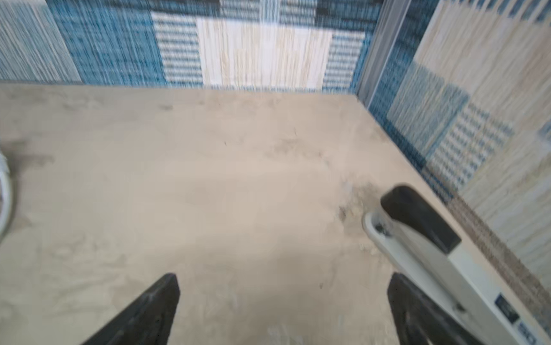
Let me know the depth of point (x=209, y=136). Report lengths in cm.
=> 31.8cm
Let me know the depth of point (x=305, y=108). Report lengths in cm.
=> 40.4cm
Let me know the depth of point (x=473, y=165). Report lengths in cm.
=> 28.0cm
